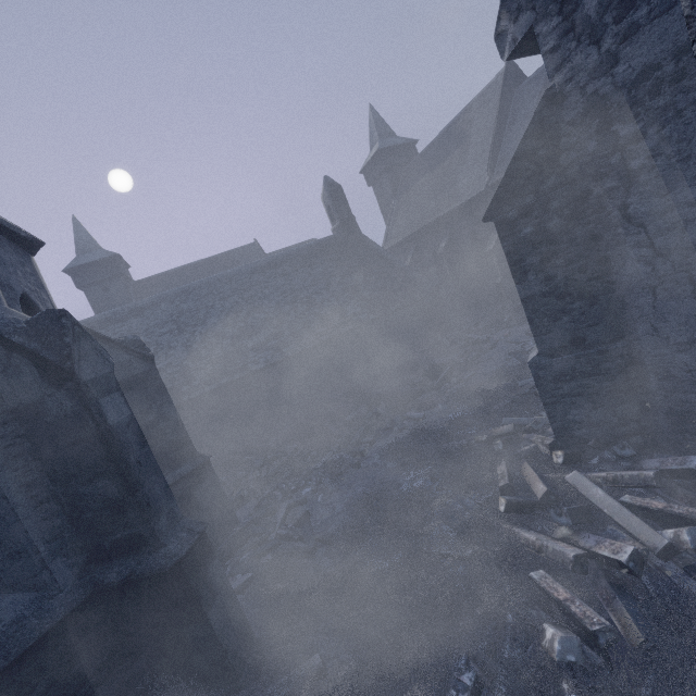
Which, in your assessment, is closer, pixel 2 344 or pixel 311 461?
pixel 2 344

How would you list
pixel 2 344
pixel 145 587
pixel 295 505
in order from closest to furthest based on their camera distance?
pixel 2 344 < pixel 145 587 < pixel 295 505

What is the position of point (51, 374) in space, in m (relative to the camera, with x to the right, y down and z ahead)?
(-3.37, 0.30, 3.96)

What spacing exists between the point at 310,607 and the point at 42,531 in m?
3.75

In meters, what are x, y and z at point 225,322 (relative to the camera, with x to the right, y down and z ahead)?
(-6.90, -1.44, 19.62)

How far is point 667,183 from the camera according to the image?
4109 millimetres

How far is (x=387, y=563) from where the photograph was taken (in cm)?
588

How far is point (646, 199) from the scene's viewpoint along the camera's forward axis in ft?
14.2

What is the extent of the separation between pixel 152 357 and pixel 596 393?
27.7ft

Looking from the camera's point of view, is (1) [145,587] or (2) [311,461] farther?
(2) [311,461]

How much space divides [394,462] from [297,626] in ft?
15.0

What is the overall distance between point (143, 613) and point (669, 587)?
6.13 m

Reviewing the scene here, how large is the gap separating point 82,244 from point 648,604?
3942 centimetres

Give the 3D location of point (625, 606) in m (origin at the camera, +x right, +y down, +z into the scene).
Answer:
(2.94, 2.73, 3.68)

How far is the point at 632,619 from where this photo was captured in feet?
11.6

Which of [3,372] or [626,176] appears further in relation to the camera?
[626,176]

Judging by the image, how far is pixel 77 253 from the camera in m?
30.1

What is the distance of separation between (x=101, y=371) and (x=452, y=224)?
75.3 feet

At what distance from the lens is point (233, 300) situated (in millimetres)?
20984

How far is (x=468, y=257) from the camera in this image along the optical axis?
75.7ft

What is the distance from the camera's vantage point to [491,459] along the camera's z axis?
7156 mm

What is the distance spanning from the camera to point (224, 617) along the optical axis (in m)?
4.61

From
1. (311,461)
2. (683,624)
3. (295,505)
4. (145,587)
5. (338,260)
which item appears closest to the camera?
(683,624)
